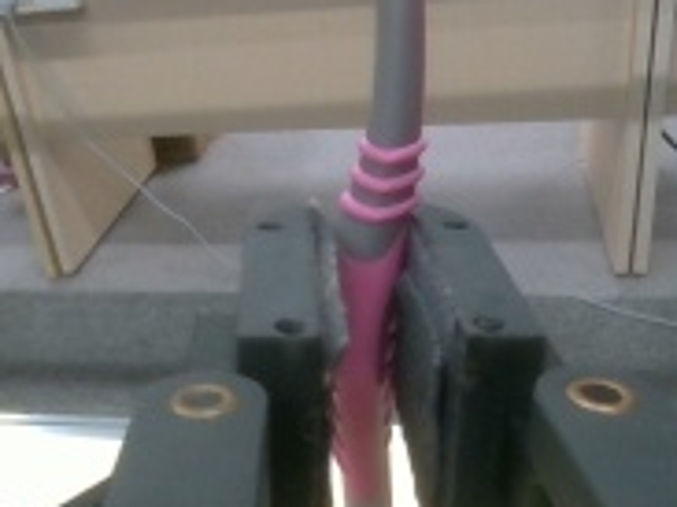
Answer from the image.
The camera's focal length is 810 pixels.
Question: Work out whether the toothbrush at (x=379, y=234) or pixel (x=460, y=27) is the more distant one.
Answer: Pixel (x=460, y=27) is more distant.

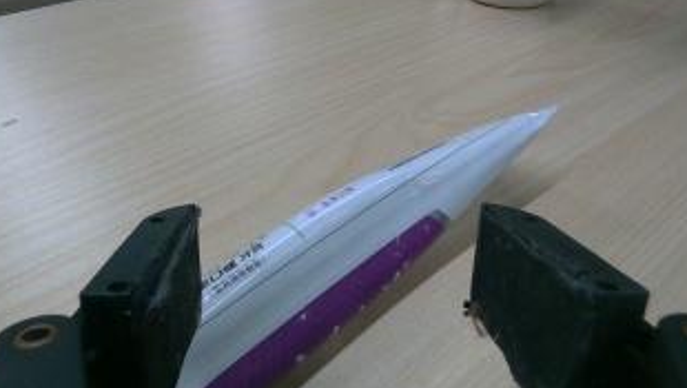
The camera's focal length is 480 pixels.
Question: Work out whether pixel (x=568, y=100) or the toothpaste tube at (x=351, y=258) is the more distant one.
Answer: Pixel (x=568, y=100) is more distant.

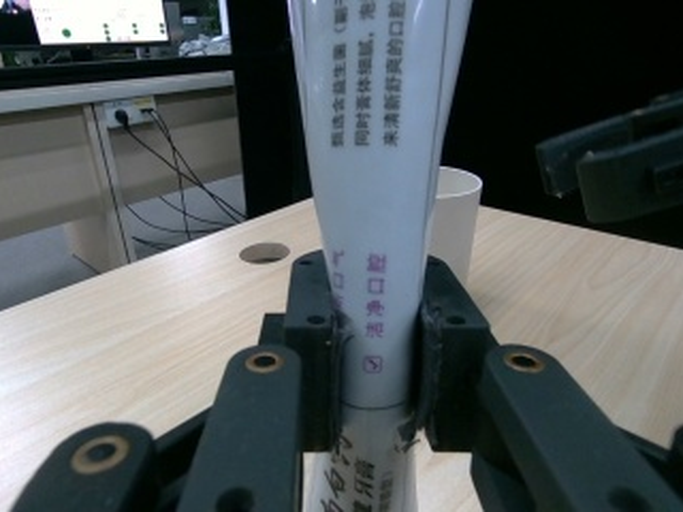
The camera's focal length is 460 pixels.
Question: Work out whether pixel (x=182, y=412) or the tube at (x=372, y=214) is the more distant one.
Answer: Pixel (x=182, y=412) is more distant.

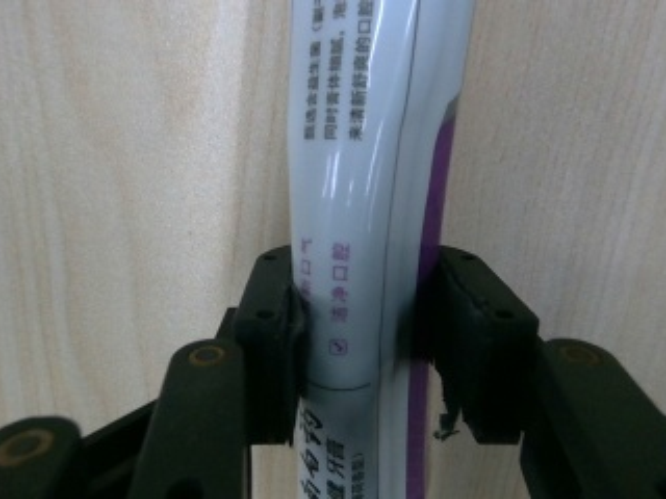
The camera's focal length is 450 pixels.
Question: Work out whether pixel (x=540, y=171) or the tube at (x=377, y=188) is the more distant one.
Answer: Pixel (x=540, y=171) is more distant.

